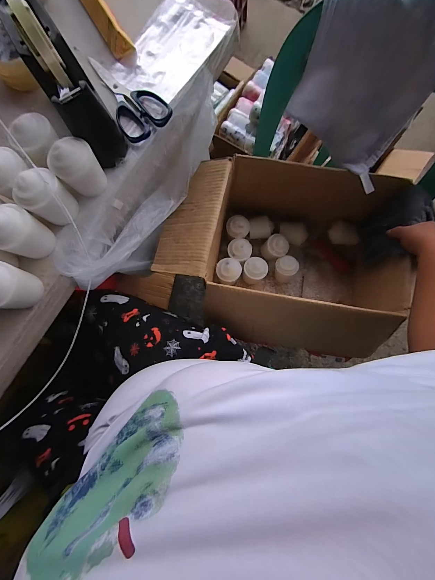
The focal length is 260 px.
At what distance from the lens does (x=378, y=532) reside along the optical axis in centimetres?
11.8

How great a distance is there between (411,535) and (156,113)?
516 millimetres

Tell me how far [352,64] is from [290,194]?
0.237m

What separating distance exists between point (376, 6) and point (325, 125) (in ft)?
0.530

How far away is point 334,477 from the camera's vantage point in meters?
0.141

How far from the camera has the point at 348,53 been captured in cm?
44.2

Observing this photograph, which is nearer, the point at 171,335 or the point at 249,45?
the point at 171,335

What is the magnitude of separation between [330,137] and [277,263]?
0.907 ft

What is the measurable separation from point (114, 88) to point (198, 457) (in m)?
0.516

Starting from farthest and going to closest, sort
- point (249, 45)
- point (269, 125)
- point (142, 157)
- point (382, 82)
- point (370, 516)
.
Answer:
point (249, 45) → point (269, 125) → point (382, 82) → point (142, 157) → point (370, 516)

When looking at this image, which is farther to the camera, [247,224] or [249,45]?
[249,45]

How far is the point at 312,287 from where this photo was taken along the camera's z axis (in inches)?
26.24

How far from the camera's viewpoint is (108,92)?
419 mm

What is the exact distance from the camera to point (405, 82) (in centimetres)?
43.6

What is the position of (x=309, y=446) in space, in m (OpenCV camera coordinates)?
(0.059, 0.100, 0.160)

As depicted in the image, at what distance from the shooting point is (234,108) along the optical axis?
2.881 ft

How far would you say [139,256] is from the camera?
0.530 m

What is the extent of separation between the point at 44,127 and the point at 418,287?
0.578 m

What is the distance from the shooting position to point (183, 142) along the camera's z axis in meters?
0.473

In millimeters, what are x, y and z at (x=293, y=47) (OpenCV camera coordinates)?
(124, -392, 435)

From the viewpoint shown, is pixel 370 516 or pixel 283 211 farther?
pixel 283 211

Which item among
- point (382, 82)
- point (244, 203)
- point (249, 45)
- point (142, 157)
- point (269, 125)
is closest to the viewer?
point (142, 157)

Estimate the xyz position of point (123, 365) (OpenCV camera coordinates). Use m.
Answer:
(-0.169, 0.138, 0.463)
